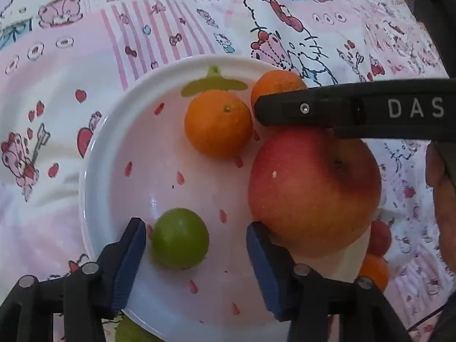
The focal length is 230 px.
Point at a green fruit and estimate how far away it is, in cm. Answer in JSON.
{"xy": [180, 234], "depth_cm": 10.6}
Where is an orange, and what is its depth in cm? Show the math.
Position in the image: (219, 126)
Edges: (190, 103), (245, 144)
Size in the image = √((245 − 190)² + (144 − 103)²) = 69 px
Actual size ≈ 4.2 cm
Depth = focal length × actual size / size in the image = 230 × 4.2 / 69 = 14.0 cm
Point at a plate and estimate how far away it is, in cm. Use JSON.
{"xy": [143, 169], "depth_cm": 13.9}
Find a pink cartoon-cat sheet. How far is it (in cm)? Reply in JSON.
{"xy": [49, 26], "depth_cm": 13.6}
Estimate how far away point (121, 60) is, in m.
0.141
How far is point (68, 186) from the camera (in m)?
0.122
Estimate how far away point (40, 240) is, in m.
0.112
